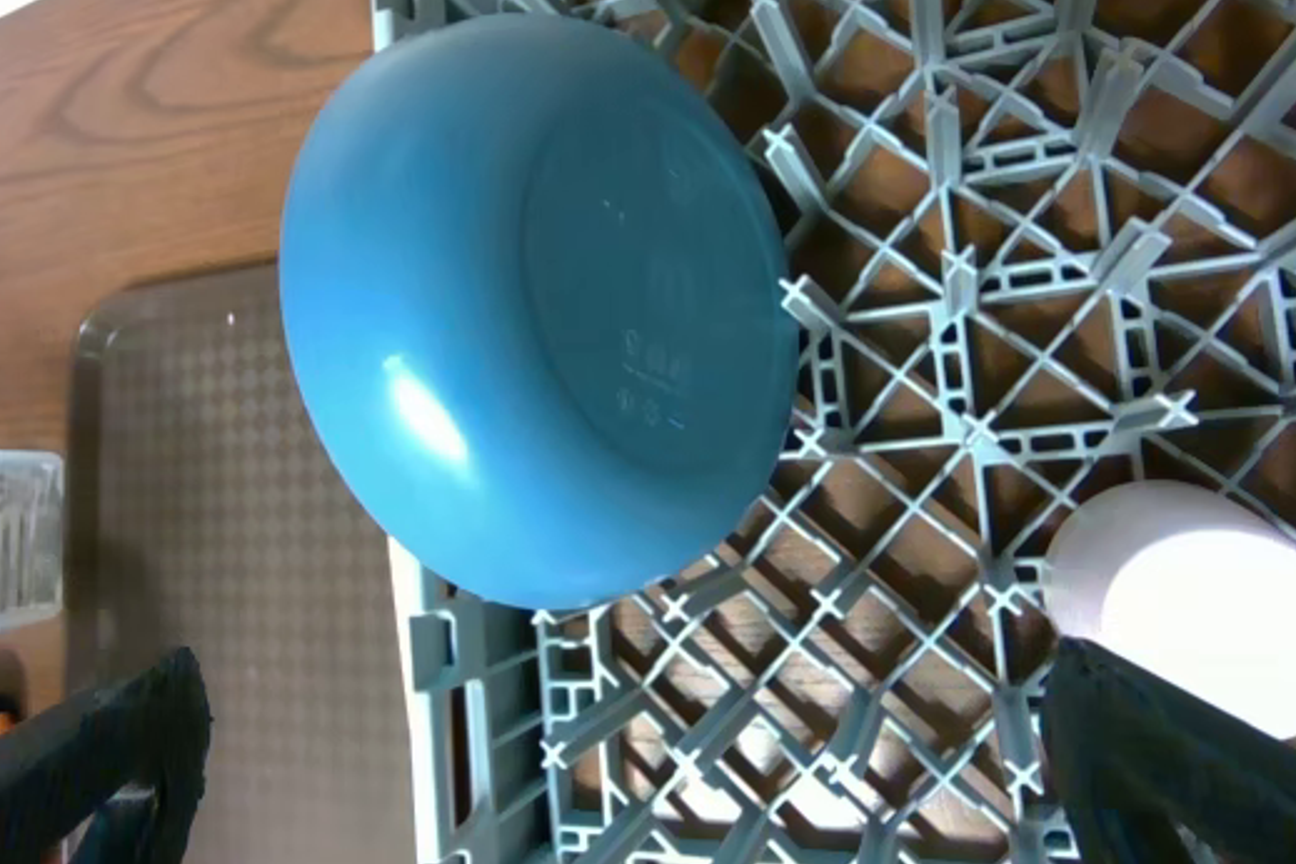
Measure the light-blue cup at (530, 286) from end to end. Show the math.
Actual size ≈ 17.0 cm
Edges: (445, 29), (632, 591)
Size in pixels = √((632 − 445)² + (591 − 29)²) = 592 px
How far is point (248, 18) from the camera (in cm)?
51.1
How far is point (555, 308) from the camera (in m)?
0.212
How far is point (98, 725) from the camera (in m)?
0.073
